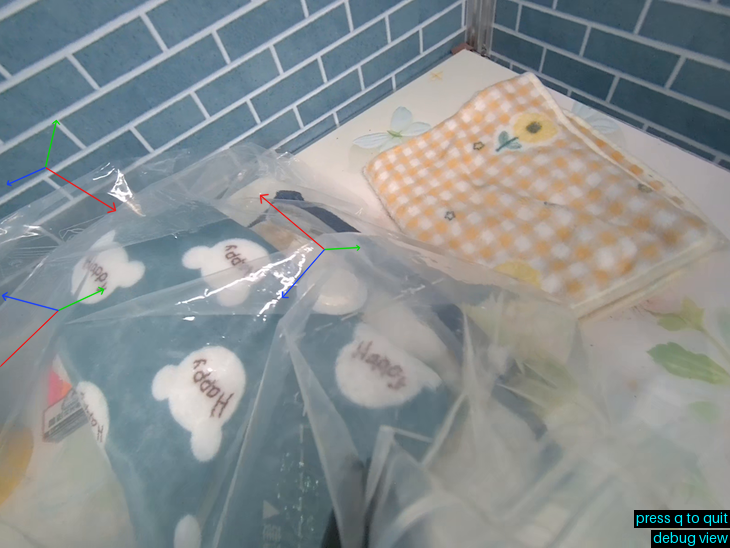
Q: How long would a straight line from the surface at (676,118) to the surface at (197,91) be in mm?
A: 614
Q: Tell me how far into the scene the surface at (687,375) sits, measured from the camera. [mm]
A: 250
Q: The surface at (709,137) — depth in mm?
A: 377
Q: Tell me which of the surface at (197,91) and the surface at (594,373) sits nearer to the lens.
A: surface at (594,373)
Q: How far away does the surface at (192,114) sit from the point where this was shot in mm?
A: 432
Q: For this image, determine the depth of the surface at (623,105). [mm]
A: 437
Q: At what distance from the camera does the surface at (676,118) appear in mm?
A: 396
